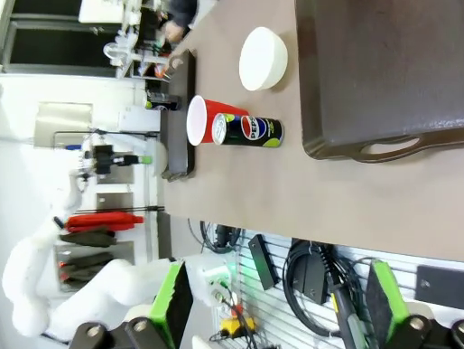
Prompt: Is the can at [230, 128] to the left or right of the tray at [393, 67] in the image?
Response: Left.

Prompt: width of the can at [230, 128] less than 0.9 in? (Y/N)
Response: N.

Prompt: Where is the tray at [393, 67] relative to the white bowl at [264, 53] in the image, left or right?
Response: Right.

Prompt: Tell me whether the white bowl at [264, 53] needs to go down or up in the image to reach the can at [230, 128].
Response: Down.

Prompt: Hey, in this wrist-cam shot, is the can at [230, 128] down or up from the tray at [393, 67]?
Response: Down.

